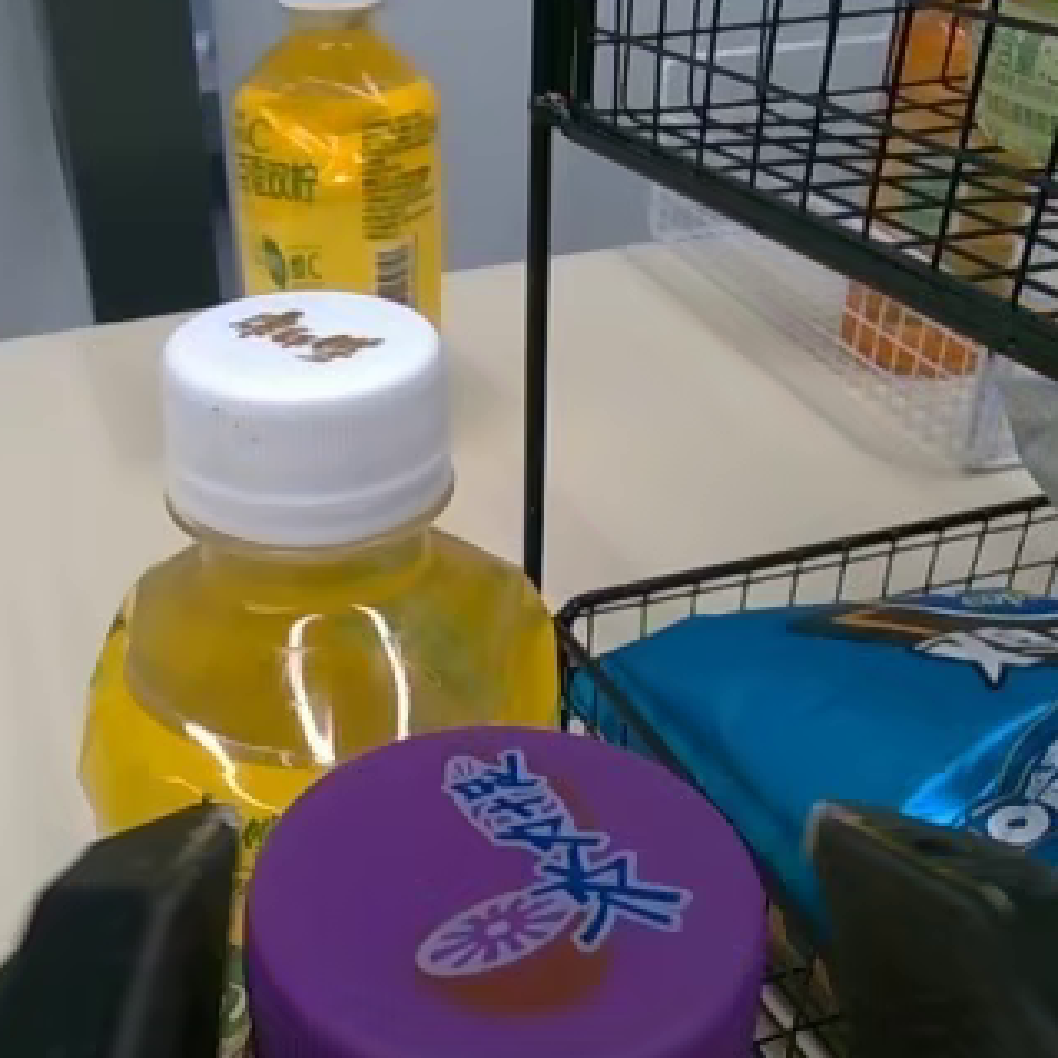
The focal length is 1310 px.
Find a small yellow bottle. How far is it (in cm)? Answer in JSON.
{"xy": [336, 121], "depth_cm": 37.9}
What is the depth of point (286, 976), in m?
0.064
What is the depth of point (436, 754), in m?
0.078
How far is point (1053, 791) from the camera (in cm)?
17.9
